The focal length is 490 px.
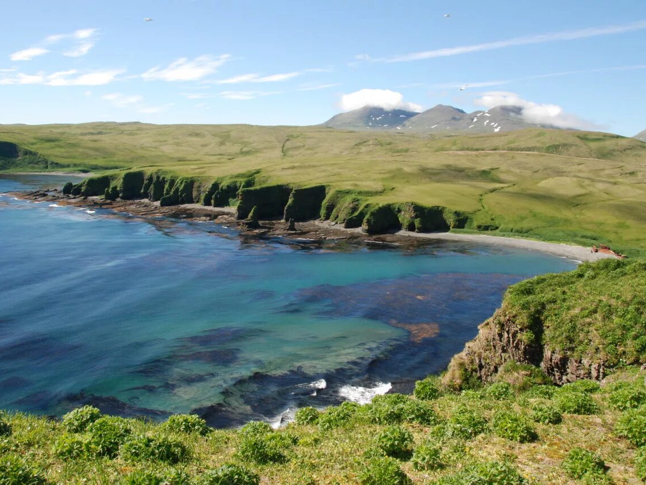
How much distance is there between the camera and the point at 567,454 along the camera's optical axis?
680 inches

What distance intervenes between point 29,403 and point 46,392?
1827 millimetres

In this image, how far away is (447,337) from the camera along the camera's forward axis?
5380 cm

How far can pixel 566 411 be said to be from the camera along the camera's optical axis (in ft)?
69.4

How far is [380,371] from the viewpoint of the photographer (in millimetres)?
44940

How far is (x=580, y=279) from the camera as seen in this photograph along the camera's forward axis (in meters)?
37.5

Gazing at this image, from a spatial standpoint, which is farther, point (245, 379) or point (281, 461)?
point (245, 379)

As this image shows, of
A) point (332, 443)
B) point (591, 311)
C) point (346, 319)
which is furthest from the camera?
point (346, 319)

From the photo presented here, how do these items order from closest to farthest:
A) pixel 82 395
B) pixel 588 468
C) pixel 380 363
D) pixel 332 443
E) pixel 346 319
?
pixel 588 468, pixel 332 443, pixel 82 395, pixel 380 363, pixel 346 319

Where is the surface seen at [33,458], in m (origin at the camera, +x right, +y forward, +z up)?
(-9.56, 16.04, -7.15)

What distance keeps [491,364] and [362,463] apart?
19823 millimetres

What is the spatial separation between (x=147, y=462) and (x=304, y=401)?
23308 mm

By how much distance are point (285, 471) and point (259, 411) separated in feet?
68.5

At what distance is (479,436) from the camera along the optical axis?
1952 centimetres

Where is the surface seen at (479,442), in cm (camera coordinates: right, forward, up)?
(612, 1902, -782)

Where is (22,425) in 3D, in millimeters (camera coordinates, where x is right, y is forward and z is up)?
(-11830, 19134, -7232)

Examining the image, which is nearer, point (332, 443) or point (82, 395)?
point (332, 443)

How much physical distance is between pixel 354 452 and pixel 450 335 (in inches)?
1515

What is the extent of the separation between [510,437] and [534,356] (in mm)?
15245

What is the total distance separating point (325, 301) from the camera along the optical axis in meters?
67.4

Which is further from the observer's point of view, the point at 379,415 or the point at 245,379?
the point at 245,379

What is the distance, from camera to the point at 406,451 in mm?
18658

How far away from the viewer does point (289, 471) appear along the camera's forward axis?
56.3 ft
